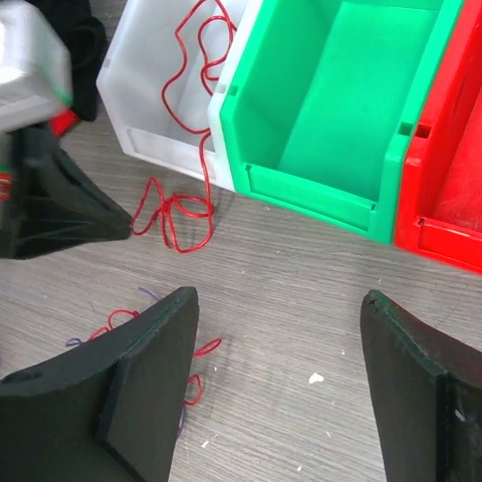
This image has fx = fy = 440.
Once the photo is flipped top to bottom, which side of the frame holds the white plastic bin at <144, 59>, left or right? left
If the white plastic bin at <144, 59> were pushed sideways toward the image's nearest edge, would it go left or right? left
